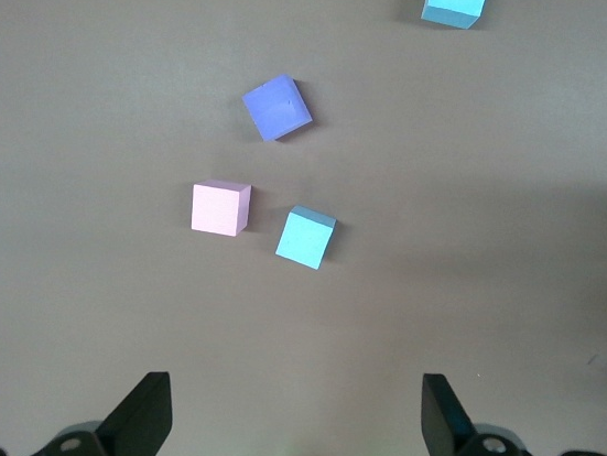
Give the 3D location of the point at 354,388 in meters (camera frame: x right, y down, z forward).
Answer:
(0.079, 0.250, 0.657)

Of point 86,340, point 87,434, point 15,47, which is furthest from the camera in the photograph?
point 86,340

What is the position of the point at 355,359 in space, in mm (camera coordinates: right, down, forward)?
(79, 201, 646)

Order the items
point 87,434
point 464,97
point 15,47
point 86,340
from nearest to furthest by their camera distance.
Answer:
point 87,434, point 464,97, point 15,47, point 86,340

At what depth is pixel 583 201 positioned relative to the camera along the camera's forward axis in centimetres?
54.9

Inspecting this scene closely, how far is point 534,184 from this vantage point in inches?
21.79

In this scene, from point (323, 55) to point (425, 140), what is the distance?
174 millimetres

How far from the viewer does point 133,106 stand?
60.6cm

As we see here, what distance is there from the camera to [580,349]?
59.4 centimetres

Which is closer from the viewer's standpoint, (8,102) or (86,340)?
(8,102)

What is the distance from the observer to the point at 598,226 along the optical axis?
554 mm

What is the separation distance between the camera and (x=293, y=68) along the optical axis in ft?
1.856

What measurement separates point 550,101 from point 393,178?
0.717 ft

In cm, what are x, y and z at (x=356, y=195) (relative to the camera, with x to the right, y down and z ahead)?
(7.3, -4.5, 59.0)

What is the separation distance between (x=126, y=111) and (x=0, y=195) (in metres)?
0.246

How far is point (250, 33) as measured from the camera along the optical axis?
563 millimetres

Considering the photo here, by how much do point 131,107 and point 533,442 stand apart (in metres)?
0.779

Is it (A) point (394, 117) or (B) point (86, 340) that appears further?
(B) point (86, 340)

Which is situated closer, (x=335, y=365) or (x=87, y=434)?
(x=87, y=434)

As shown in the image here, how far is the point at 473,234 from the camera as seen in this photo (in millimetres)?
579

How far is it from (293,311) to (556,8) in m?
0.525

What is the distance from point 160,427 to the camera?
0.469ft

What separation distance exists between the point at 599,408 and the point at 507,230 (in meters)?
0.315
